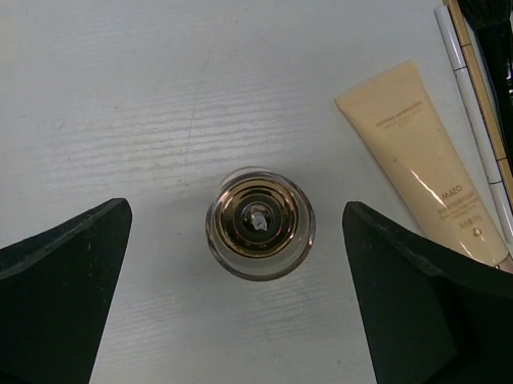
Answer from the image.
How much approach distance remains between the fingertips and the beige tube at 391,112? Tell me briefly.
0.090 meters or so.

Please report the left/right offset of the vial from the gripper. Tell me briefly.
Roughly 0.009 meters to the right.

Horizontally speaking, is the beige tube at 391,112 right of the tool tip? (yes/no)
Yes

